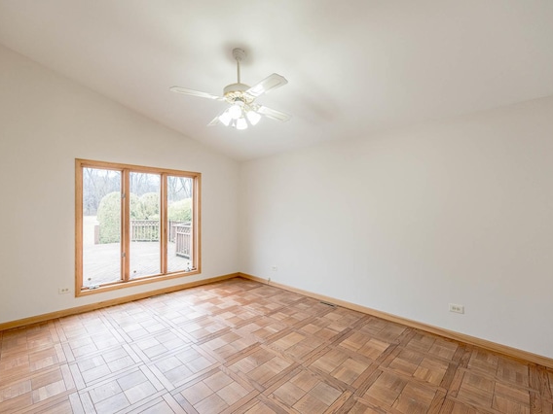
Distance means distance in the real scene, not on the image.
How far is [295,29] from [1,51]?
344 centimetres

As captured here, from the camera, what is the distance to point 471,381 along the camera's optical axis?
2240 millimetres

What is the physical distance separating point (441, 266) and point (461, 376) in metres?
1.13

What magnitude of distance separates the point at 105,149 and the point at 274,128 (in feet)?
8.08

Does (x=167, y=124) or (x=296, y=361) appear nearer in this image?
(x=296, y=361)

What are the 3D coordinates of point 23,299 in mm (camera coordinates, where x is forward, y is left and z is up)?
(3101, 3064, -1125)

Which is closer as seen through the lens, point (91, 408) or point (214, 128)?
point (91, 408)

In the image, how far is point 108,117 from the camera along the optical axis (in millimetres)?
3752

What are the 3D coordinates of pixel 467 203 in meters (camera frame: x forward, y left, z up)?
(2.92, -2.05, 0.04)

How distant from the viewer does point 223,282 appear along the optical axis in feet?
16.8

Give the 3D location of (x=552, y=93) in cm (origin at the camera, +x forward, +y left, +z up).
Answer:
(250, -251, 103)

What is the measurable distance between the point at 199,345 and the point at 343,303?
2.14 m

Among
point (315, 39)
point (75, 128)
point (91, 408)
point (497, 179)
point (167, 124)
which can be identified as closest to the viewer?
point (91, 408)

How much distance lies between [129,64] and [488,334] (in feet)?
15.8

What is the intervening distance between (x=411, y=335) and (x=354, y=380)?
1206mm

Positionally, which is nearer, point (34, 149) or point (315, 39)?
point (315, 39)

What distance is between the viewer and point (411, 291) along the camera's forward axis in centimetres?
330

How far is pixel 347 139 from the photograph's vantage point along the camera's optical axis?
3915mm

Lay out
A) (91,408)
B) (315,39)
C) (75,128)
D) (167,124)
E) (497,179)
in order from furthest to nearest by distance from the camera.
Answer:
1. (167,124)
2. (75,128)
3. (497,179)
4. (315,39)
5. (91,408)

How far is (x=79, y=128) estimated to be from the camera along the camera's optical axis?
3.50 meters

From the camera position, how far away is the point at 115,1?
7.06 ft

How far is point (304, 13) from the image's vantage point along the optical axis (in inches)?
78.5

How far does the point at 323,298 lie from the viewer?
415 cm
